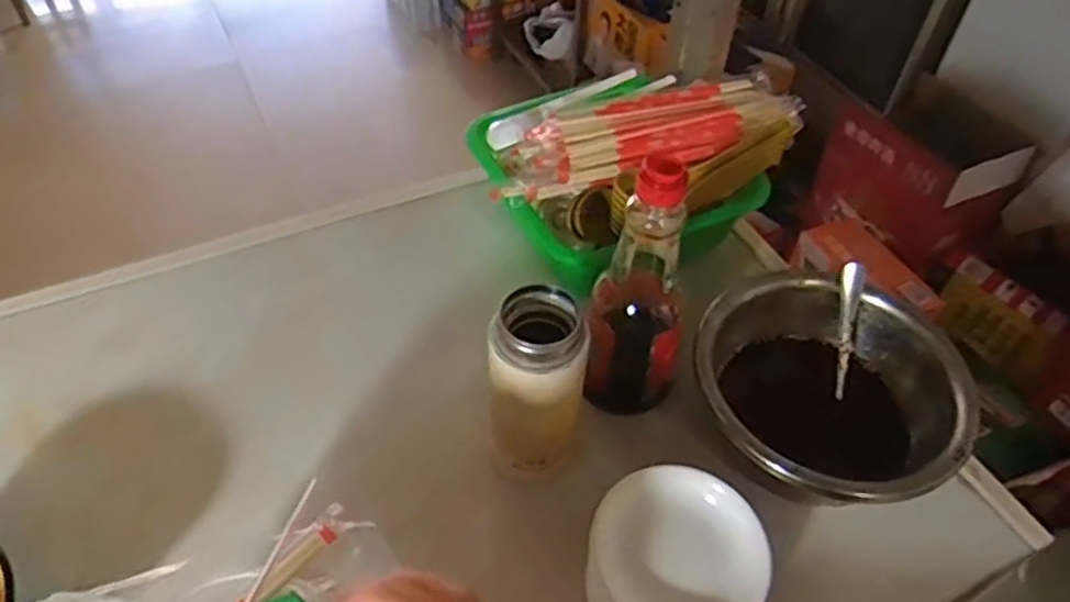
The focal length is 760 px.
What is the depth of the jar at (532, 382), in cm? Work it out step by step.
Edges: (538, 284), (538, 477)
Real span ≈ 12.4 cm
Span in pixels = 477 − 284 = 193 px
Depth = focal length × real span ÷ span in pixels = 760 × 12.4 ÷ 193 = 48.8 cm
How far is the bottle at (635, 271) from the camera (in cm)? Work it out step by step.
Edges: (648, 156), (630, 415)
Real span ≈ 17.1 cm
Span in pixels = √((648 − 630)² + (415 − 156)²) = 260 px
Depth = focal length × real span ÷ span in pixels = 760 × 17.1 ÷ 260 = 50.0 cm
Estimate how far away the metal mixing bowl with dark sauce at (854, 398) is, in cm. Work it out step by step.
Edges: (697, 381), (975, 381)
Real span ≈ 19.2 cm
Span in pixels = 975 − 697 = 278 px
Depth = focal length × real span ÷ span in pixels = 760 × 19.2 ÷ 278 = 52.5 cm
